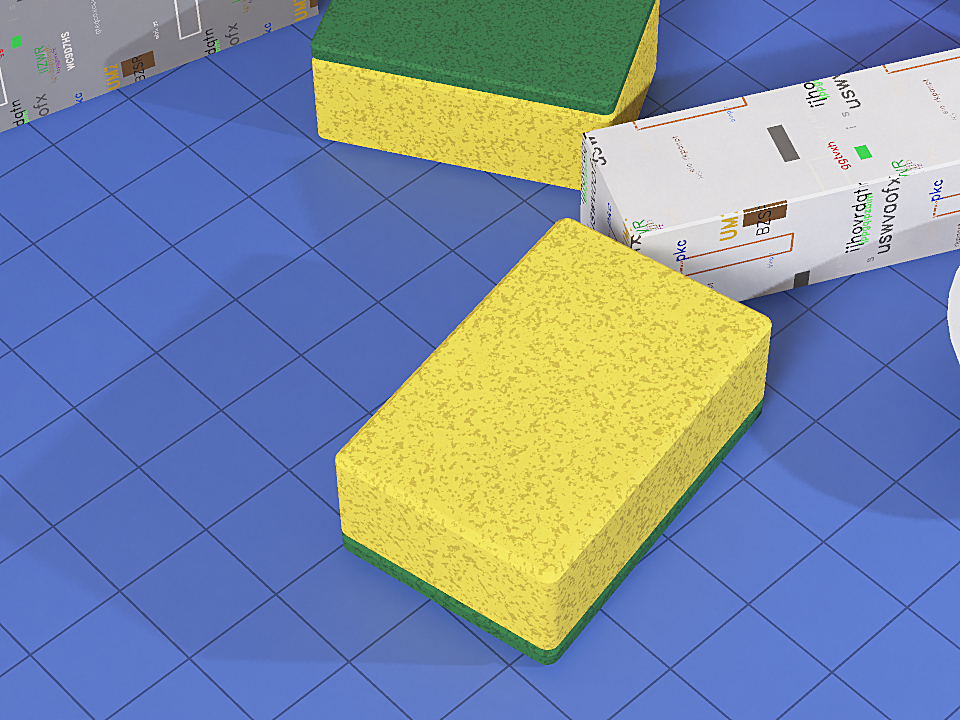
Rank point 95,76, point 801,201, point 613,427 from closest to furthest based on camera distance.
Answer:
point 613,427 → point 801,201 → point 95,76

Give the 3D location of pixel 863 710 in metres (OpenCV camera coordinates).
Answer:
(0.098, 0.089, 0.653)

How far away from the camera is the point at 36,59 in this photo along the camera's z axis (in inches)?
30.66

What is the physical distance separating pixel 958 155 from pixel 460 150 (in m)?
0.149

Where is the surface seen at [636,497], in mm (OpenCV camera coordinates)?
(40, 35, 657)

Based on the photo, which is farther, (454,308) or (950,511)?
(454,308)

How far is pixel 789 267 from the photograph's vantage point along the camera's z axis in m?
0.738

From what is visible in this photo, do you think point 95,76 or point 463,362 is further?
point 95,76

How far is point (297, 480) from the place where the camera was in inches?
27.69

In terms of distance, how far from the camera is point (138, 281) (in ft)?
2.467

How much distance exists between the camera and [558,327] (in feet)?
2.250

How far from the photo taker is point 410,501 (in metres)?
0.650

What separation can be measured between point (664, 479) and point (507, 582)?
54mm

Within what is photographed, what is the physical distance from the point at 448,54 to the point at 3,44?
0.441ft

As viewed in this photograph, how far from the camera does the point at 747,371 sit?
2.255 feet

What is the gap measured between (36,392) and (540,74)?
172 millimetres

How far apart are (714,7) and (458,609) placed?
251mm

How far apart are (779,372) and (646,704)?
118 millimetres

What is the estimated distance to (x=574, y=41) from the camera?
75.7cm

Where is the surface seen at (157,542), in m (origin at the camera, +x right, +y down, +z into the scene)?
(-0.087, 0.049, 0.690)

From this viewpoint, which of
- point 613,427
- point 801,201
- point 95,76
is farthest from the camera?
point 95,76

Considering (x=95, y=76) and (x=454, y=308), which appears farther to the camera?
(x=95, y=76)

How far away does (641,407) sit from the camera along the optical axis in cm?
66.8
